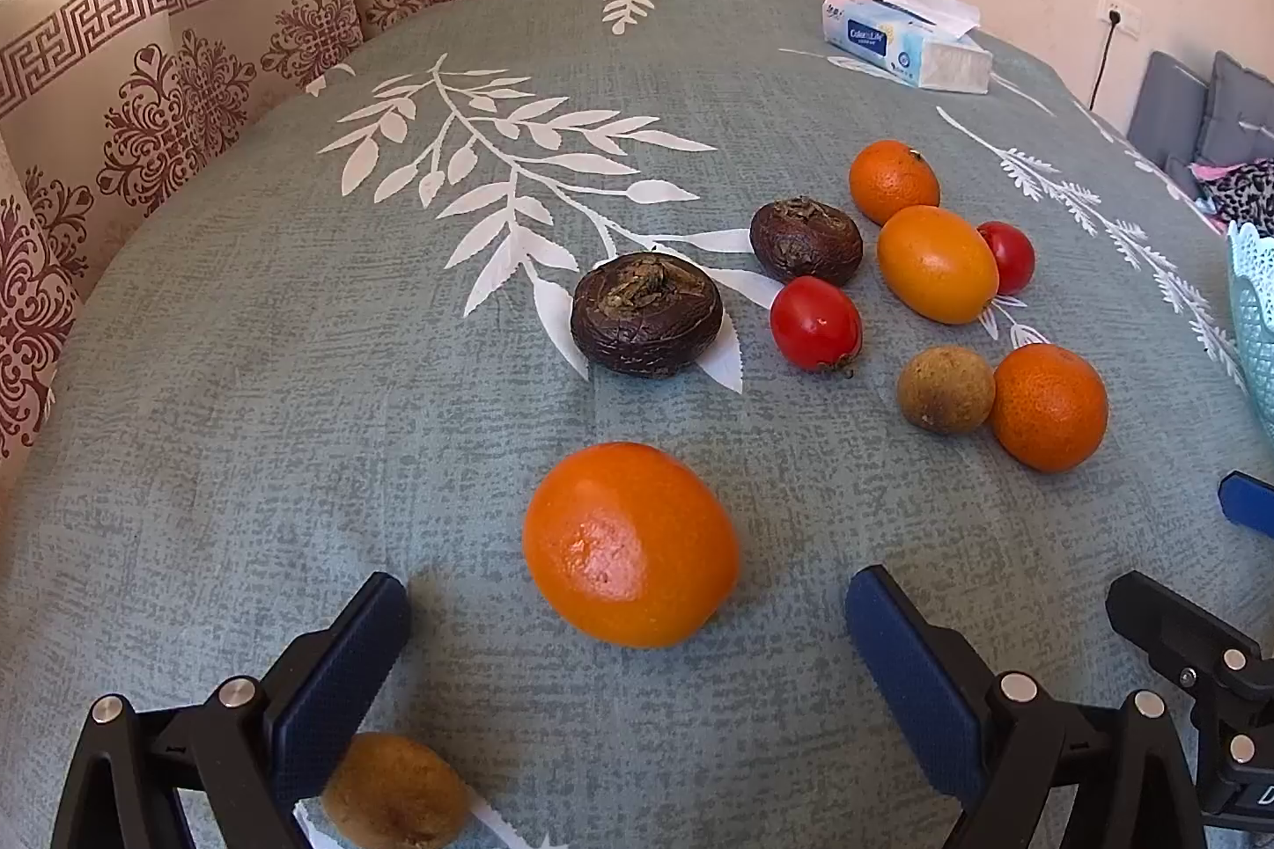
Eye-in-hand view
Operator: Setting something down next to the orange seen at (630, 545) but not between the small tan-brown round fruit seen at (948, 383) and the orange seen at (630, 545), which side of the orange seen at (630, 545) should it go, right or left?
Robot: left
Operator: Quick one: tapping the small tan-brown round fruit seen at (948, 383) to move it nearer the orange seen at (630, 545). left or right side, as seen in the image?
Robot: right
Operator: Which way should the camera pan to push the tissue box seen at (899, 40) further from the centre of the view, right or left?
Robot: left
